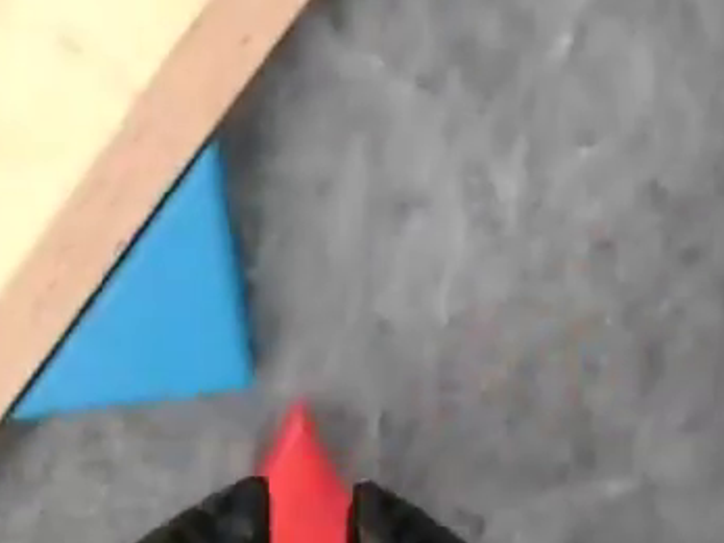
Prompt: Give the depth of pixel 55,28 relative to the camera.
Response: 11.5 cm

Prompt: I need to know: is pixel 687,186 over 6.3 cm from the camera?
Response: yes

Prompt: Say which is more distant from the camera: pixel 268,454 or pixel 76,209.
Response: pixel 268,454

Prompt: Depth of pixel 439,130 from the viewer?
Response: 13.1 cm

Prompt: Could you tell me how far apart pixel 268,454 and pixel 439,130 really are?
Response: 5.4 cm

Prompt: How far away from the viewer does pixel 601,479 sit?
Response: 14.8 cm

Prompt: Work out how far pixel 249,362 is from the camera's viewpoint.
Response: 13.0 cm

